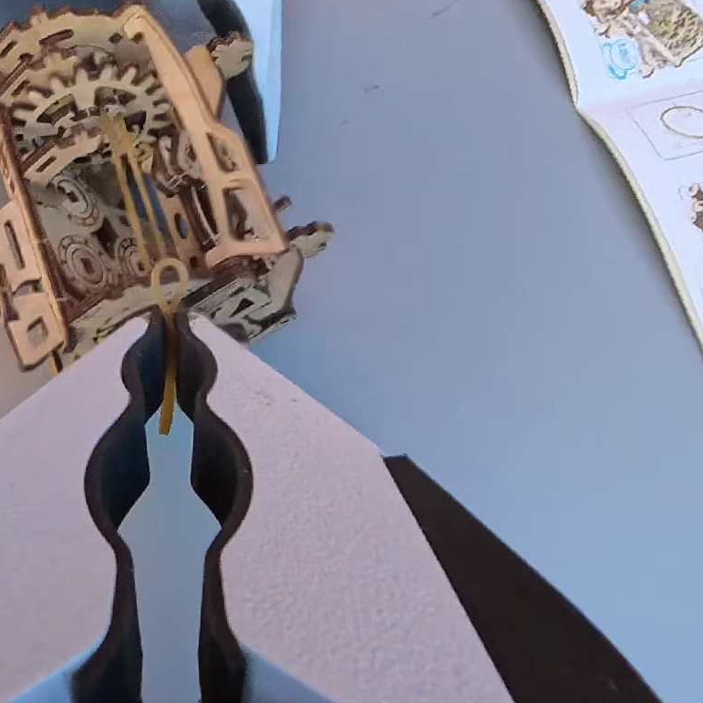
Find the real distance, not the image one, between the spot at pixel (56, 432) and the spot at pixel (580, 220).

About 9.0 inches

Tell me whether the spot at pixel (580, 220) is closer to the camera than the spot at pixel (413, 486).

No

Report the depth value at the spot at pixel (304, 554).

About 3.2 inches

What's the distance to the spot at pixel (93, 230) from the camera position?

About 6.7 inches

